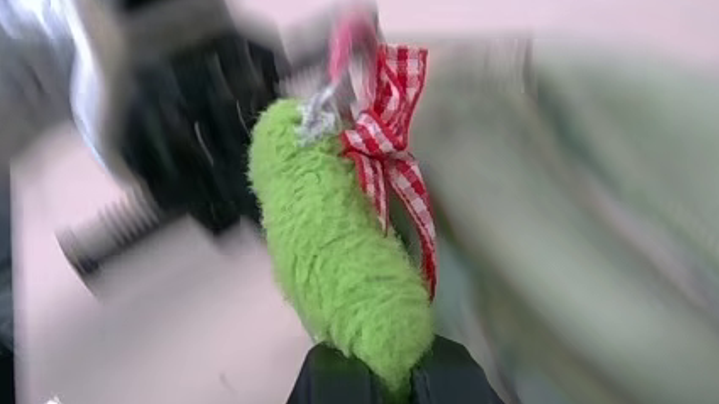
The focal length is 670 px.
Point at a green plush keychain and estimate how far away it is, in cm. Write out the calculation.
Pixel: (327, 176)
Endpoints: (263, 220), (430, 212)
Size in pixels = √((430 − 263)² + (220 − 212)²) = 167 px
Real size ≈ 2.5 cm
Distance = focal length × real size / size in pixels = 670 × 2.5 / 167 = 10.0 cm
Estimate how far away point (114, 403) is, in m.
0.322
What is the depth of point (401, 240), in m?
0.097
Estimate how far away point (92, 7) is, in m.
0.172
